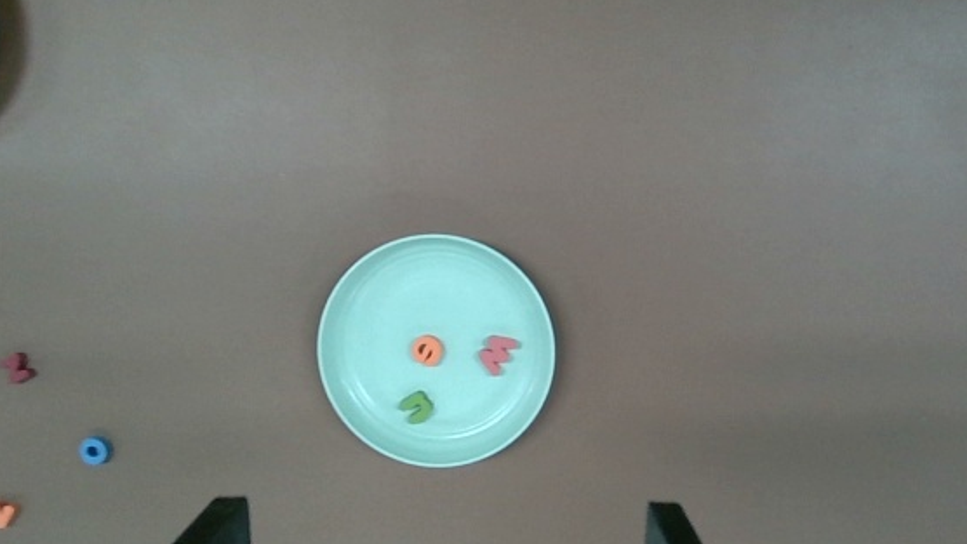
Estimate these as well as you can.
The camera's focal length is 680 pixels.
For the blue plate, the width is 7.8 inches.
